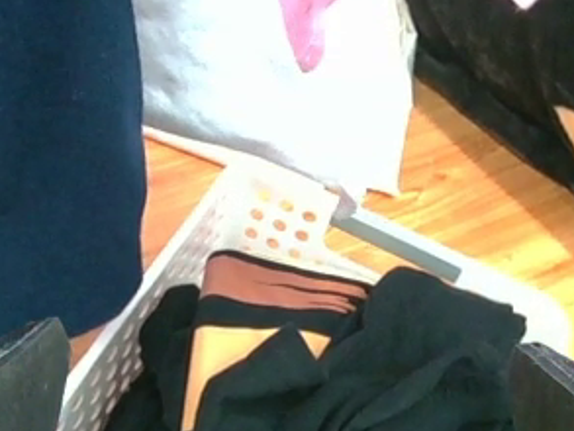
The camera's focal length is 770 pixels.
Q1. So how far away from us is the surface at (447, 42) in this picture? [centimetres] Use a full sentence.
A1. The depth of the surface at (447, 42) is 65.7 cm.

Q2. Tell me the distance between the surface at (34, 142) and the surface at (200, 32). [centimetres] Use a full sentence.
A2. A string stretched from the surface at (34, 142) to the surface at (200, 32) would measure 42.2 cm.

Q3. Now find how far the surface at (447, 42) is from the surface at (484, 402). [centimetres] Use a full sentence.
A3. The Euclidean distance from the surface at (484, 402) to the surface at (447, 42) measures 40.8 cm.

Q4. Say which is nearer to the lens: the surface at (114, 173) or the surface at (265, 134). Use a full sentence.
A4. The surface at (114, 173) and the surface at (265, 134) differ in depth, and the closer of them is the surface at (114, 173).

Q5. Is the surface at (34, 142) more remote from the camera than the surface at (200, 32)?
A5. no

